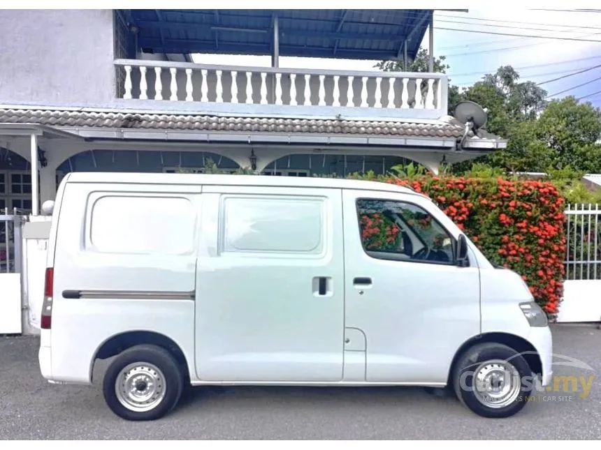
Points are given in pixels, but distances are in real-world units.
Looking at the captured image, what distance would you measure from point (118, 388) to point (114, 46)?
736cm

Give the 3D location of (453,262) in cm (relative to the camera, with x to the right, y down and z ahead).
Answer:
(126, 31, 334)

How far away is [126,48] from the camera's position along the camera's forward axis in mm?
9195

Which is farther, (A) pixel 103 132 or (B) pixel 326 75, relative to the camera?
(B) pixel 326 75

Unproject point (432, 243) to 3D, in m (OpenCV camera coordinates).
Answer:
(1.14, 0.16, 3.52)

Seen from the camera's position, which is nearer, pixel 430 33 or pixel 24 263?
pixel 24 263

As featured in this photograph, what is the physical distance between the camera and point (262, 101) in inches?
332

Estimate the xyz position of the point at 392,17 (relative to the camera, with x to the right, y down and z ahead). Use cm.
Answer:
(213, -482, 937)

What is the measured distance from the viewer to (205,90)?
27.0 feet

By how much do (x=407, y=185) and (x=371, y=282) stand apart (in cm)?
257

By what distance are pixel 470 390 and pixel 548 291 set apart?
10.4 feet

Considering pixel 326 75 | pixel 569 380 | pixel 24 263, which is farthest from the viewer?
pixel 326 75

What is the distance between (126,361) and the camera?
10.5ft

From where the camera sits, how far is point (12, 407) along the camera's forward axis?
354 cm

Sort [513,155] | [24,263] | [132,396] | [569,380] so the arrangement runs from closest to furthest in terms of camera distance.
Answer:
[132,396] → [569,380] → [24,263] → [513,155]

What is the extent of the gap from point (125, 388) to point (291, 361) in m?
1.36

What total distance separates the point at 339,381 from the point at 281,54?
392 inches

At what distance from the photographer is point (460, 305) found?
3262 mm

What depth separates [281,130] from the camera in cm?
732

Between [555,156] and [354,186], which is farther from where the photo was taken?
[555,156]

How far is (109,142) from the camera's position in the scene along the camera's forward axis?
7.35 m

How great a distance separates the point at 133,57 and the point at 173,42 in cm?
120

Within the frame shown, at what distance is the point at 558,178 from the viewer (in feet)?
25.4
